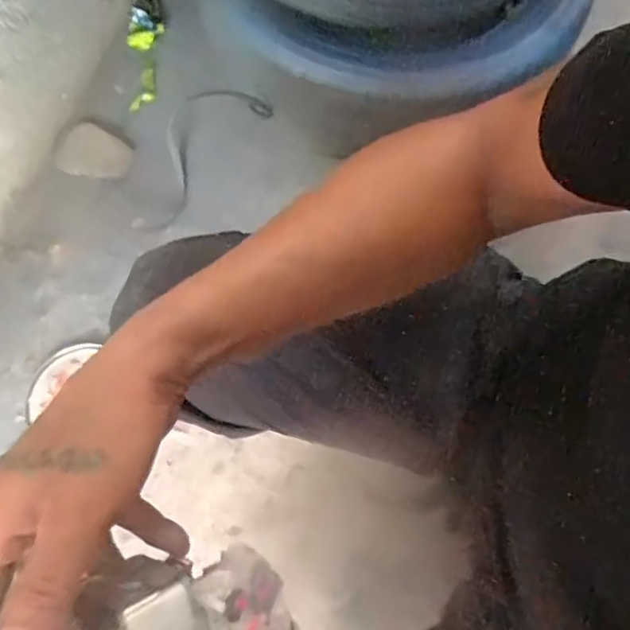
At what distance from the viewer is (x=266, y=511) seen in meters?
0.766

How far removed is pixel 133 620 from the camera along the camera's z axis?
0.823ft

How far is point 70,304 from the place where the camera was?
2.650 feet

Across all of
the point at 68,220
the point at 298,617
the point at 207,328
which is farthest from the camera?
the point at 68,220

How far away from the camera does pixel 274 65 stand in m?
0.721

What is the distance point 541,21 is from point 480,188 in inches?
18.77

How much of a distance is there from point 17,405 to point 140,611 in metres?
0.609

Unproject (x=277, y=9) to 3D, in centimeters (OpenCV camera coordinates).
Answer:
(-4.5, -36.4, 70.5)

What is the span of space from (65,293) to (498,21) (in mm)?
653

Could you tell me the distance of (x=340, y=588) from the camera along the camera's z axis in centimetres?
76.3

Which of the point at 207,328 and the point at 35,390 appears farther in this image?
the point at 35,390

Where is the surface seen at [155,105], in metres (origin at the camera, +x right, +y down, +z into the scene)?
(-0.232, -0.304, 0.861)

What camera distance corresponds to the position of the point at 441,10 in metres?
0.674

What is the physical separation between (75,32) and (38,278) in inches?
12.95

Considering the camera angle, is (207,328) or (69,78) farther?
(69,78)

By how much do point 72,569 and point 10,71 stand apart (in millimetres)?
658

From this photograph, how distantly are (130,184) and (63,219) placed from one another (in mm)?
103

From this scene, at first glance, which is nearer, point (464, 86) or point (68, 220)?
point (464, 86)

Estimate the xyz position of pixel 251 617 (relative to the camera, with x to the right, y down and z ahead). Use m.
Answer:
(-0.030, 0.143, 0.281)

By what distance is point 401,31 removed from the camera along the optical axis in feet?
2.316

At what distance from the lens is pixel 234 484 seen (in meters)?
0.761

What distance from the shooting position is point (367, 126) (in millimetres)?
785

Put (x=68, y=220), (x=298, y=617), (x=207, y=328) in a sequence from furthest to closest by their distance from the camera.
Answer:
(x=68, y=220) > (x=298, y=617) > (x=207, y=328)
